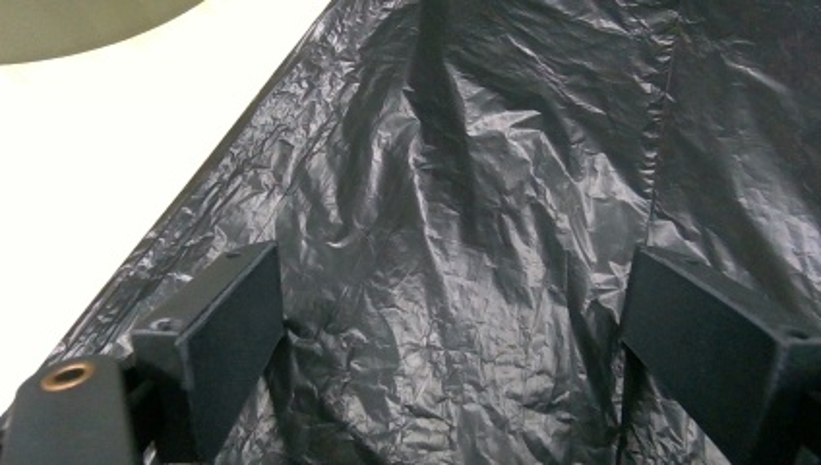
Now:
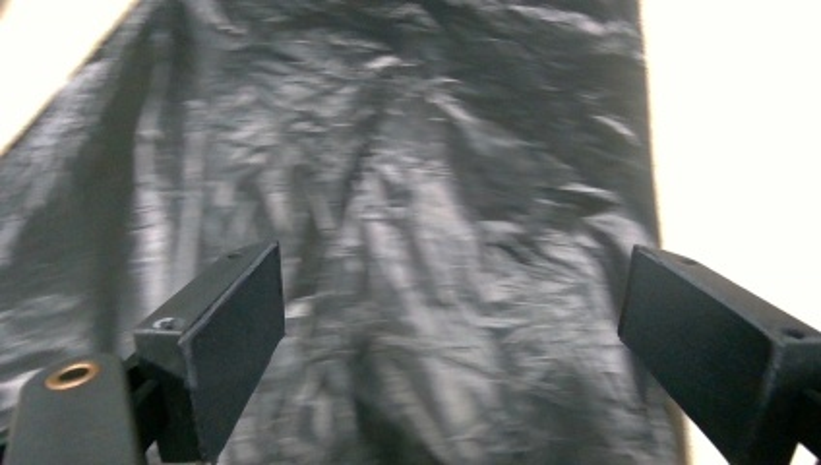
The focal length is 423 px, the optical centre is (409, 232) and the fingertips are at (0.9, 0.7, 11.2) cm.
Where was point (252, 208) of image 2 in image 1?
[534, 149]
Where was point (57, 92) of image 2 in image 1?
[306, 34]
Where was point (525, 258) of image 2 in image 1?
out of view
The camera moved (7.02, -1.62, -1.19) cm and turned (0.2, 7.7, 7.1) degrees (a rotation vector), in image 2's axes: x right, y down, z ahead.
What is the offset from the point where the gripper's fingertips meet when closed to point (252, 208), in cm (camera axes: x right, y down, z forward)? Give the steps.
Same point in image 1: (534, 149)
Lens distortion: small
With the camera's turn undone = (534, 149) rotated by (-0.2, -7.7, -7.1) degrees = (464, 142)
Shift in x = 464 − 252 = 212 px
Pixels from centre = 464 − 409 = 55 px
Depth = (focal length × move right − pixels from centre × move ahead) / shift = (423 × 7.02 − 55 × (-1.19)) / 212 = (2969.46 − (-65.45)) / 212 = 3034.91 / 212 = 14.3 cm
Right of the camera = (x − centre x) × depth / focal length = (252 − 409) × 14.3 / 423 = -5.3 cm
Down from the camera = (y − centre y) × depth / focal length = (208 − 232) × 14.3 / 423 = -0.8 cm
From the fingertips = (right, down, depth) − fingertips = (-5.3, -0.8, 14.3) − (0.9, 0.7, 11.2) = (-6.2, -1.5, 3.1) cm
Between the fingers? no
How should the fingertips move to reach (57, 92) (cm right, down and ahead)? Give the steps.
Same point in image 1: (306, 34)
Lens distortion: small
With the camera's turn undone = (306, 34) rotated by (-0.2, -7.7, -7.1) degrees = (218, 45)
Shift in x = 218 − 57 = 161 px
Pixels from centre = 218 − 409 = -191 px
Depth = (focal length × move right − pixels from centre × move ahead) / shift = (423 × 7.02 − (-191) × (-1.19)) / 161 = (2969.46 − 227.29) / 161 = 2742.17 / 161 = 17.0 cm
Right of the camera ≈ -14.4 cm
Down from the camera ≈ -5.7 cm
From the fingertips = (right, down, depth) − fingertips = (-14.4, -5.7, 17.0) − (0.9, 0.7, 11.2) = (-15.3, -6.4, 5.8) cm
Between the fingers? no
